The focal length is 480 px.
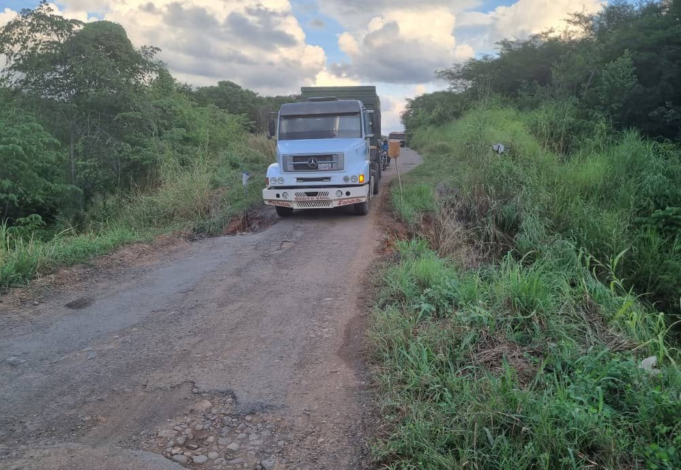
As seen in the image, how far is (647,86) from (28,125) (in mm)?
16169

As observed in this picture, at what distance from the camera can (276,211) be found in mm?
11336

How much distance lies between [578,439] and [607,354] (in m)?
1.35

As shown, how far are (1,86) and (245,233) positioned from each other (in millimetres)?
8832

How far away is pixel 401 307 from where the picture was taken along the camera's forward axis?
5.27 meters

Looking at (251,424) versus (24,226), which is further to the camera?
(24,226)

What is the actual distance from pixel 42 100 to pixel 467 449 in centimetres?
1454

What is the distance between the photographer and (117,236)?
344 inches

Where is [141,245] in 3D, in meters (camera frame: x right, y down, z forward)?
(-3.53, 0.19, 8.51)

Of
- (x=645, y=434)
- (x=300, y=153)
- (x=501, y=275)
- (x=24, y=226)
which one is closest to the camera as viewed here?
(x=645, y=434)

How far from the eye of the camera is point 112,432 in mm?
3428

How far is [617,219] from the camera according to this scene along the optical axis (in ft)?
28.2

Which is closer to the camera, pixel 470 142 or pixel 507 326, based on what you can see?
pixel 507 326

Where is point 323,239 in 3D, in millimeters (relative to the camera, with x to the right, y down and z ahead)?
(-320, 75, 8797)

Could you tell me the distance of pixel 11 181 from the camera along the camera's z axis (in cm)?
1215

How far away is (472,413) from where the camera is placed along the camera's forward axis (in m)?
3.23

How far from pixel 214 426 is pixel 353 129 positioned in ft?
27.6

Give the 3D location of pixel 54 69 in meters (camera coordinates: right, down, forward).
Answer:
(-7.81, -4.51, 13.07)

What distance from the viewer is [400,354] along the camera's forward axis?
424 cm

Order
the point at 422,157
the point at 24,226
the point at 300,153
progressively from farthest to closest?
the point at 422,157 → the point at 24,226 → the point at 300,153

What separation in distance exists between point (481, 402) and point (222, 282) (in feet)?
13.9

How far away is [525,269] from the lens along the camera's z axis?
19.6 ft
